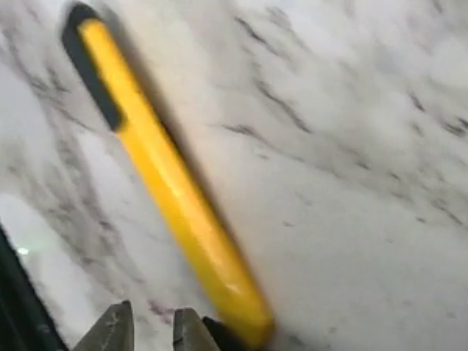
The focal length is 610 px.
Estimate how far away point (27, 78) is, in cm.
23.0
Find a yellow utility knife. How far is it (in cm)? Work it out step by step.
Pixel: (94, 50)
Edge pixels: (70, 9), (263, 343)
Size in pixels = √((263 − 70)² + (343 − 9)²) = 386 px
Real size ≈ 10.1 cm
Distance from the camera = focal length × real size ÷ size in pixels = 610 × 10.1 ÷ 386 = 16.0 cm
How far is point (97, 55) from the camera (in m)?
0.157
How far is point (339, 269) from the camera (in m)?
0.118
